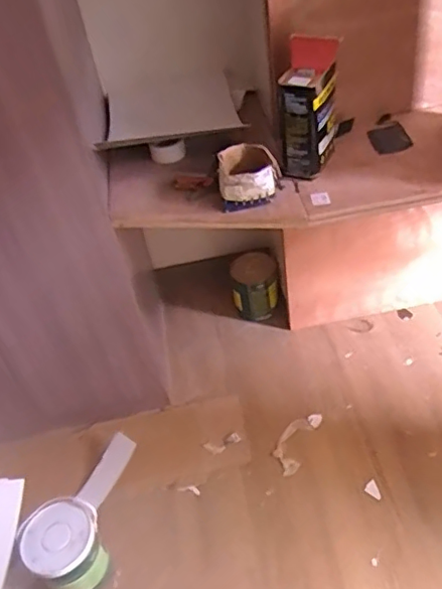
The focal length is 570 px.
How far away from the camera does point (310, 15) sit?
132.2 centimetres

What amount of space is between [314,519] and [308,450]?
0.21 m

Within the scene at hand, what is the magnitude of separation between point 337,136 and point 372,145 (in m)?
0.10

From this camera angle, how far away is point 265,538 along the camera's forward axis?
1.56 meters

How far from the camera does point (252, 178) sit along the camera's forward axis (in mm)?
1249

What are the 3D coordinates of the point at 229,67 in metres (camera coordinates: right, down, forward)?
(0.026, -0.734, 1.829)

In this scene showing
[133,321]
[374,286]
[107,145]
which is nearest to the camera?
[107,145]

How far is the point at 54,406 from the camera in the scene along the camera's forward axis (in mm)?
1766

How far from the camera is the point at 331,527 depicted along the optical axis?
1552 millimetres

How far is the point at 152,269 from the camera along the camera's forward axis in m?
2.19

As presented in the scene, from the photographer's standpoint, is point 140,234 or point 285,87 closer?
point 285,87

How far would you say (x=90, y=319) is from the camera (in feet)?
5.54

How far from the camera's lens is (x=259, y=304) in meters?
2.06

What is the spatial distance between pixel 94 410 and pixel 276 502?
613 millimetres

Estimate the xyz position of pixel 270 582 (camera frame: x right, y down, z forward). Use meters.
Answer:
(0.126, 0.727, 1.475)

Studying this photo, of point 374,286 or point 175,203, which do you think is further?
point 374,286

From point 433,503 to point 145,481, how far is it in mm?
806

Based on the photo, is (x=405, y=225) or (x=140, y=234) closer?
(x=405, y=225)

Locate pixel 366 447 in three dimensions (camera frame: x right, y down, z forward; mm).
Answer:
(432, 451, 1695)

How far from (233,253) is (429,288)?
72.2 cm

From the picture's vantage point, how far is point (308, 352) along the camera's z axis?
195.6 cm

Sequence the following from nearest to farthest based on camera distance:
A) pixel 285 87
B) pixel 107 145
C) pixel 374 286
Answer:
pixel 285 87, pixel 107 145, pixel 374 286

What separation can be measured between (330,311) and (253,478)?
2.115 feet
